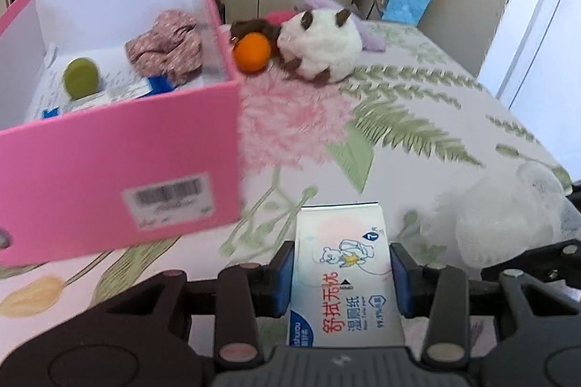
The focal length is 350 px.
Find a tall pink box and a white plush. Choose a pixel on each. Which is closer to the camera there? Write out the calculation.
Tall pink box: at (73, 184), depth: about 14.3 cm
White plush: at (323, 45), depth: about 32.4 cm
Depths: 14.3 < 32.4
Closer to the camera: tall pink box
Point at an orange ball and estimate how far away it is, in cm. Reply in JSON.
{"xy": [252, 51], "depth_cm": 33.4}
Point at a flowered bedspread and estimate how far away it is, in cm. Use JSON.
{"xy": [405, 135], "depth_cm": 32.7}
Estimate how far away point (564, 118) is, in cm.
92.9
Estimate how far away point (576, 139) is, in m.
1.043
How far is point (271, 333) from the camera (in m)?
0.175
